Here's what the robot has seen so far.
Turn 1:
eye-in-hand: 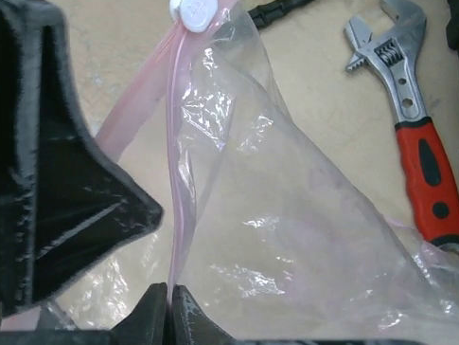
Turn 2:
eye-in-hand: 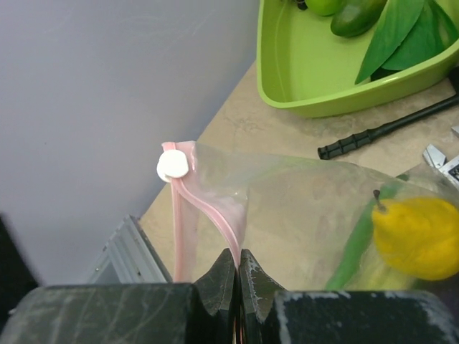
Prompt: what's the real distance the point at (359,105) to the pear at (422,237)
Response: Close to 0.216 m.

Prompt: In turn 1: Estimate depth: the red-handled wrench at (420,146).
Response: Depth: 0.366 m.

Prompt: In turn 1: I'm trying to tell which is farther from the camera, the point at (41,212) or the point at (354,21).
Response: The point at (354,21) is the more distant one.

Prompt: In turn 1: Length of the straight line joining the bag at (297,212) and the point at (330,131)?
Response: That's roughly 0.088 m.

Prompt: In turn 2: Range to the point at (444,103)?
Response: Approximately 0.364 m.

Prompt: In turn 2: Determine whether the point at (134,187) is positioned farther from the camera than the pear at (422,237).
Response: yes

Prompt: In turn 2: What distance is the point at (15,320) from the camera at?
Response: It's roughly 0.031 m from the lens.

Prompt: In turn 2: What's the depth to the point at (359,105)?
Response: Close to 0.413 m.

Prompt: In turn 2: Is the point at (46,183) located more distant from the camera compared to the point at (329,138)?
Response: yes

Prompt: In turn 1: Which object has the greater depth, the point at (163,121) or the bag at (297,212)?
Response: The point at (163,121).

